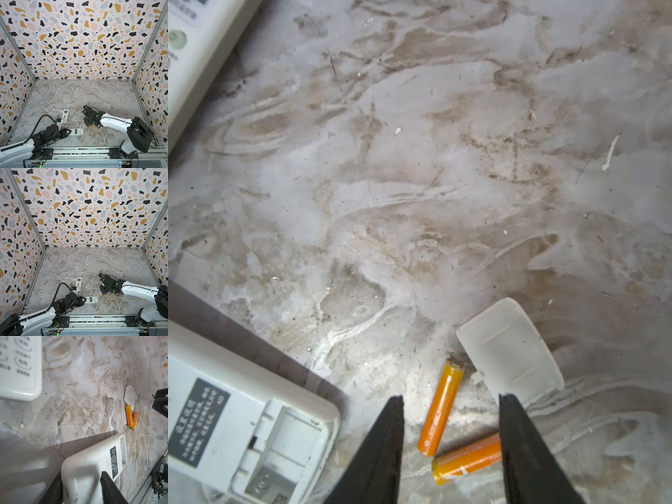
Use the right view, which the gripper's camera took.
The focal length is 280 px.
The left/right gap between the gripper fingers and the frosted white cover at (509, 349) measures 3 cm right.
Relative to the gripper, the white face-down remote at (186, 383) is on the left.
To be level with the white face-down remote at (186, 383), the gripper must still advance 3 cm.
Counting only the direction the gripper points, the frosted white cover at (509, 349) is ahead of the jaw tips by 4 cm.
